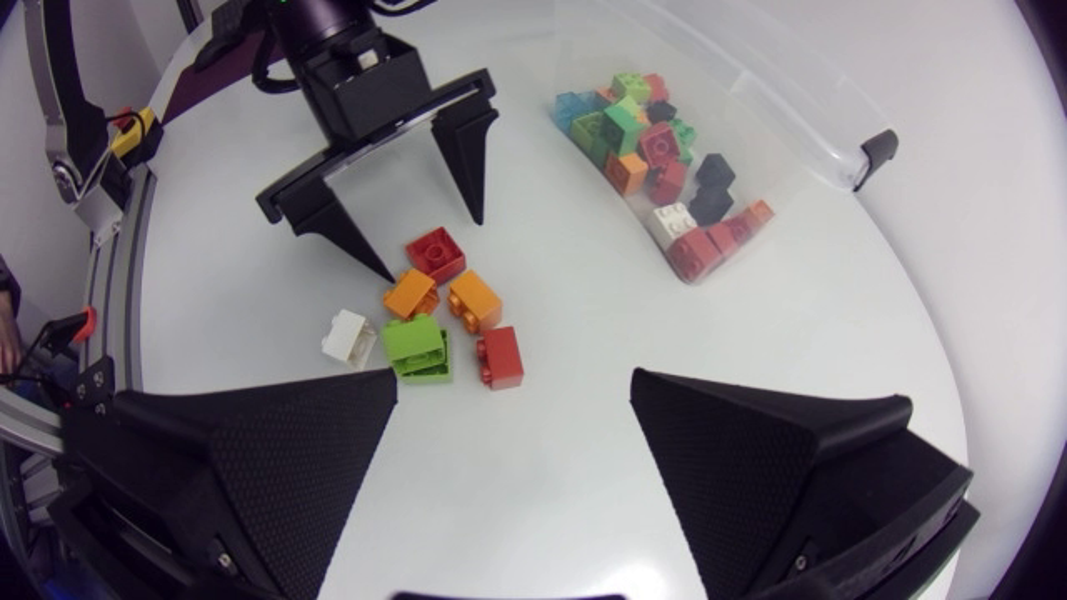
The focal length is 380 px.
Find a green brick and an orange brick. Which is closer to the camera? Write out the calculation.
Green brick: pixel (412, 342), depth ≈ 19.6 cm
Orange brick: pixel (409, 299), depth ≈ 23.3 cm
Comparison: 19.6 < 23.3
Closer to the camera: green brick
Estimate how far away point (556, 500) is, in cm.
20.8
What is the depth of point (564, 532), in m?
0.198
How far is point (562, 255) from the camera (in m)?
0.293
